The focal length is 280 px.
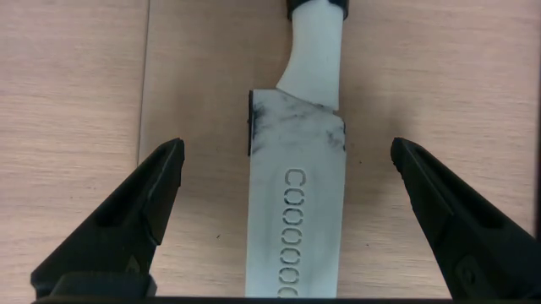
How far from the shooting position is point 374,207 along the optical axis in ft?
0.485

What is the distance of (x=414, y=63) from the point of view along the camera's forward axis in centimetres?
14.9

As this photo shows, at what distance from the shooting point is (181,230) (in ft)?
0.487

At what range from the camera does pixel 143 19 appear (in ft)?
0.494

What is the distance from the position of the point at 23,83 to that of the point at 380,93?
0.637ft

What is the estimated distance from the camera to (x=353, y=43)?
0.149 m

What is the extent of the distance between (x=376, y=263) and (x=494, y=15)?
0.150m

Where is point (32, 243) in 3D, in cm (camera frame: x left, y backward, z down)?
(12.7, -14.7, 4.9)

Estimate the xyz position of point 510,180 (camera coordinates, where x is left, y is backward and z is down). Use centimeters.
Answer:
(-13.0, -14.8, 1.5)

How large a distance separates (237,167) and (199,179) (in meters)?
0.021

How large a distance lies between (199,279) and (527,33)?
0.731ft

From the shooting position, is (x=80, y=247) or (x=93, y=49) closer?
(x=80, y=247)

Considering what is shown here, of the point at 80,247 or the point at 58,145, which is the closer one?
the point at 80,247

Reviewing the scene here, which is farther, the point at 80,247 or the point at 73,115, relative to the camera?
the point at 73,115

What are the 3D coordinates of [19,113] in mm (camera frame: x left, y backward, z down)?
(136, -148, -21)

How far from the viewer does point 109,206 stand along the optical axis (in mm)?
85

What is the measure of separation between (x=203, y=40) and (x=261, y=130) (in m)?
0.068

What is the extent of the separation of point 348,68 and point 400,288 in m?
0.121

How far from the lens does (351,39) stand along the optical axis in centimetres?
14.9

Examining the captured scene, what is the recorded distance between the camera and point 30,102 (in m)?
0.149

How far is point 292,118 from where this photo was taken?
120 mm
